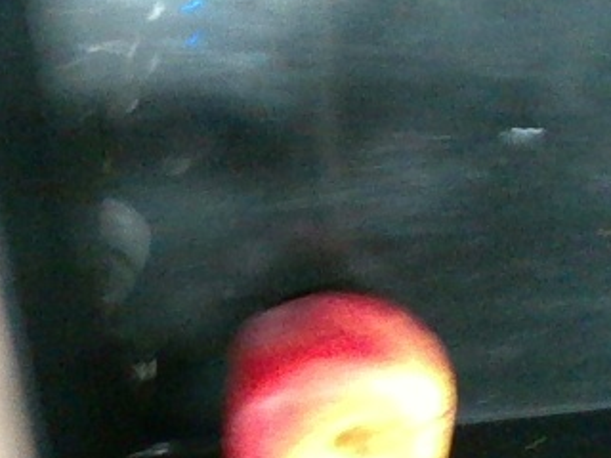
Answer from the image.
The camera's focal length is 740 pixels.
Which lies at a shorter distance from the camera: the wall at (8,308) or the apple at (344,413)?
The wall is closer to the camera.
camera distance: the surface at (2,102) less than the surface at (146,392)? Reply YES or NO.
YES.
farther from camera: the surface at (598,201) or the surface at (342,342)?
Farther: the surface at (598,201)
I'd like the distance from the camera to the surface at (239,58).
Its depth is about 245 millimeters.
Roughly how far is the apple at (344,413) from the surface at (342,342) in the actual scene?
approx 22 millimeters
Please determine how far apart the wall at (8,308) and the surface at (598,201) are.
Roughly 207 millimeters.
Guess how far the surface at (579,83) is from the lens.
The depth is 263 millimeters.
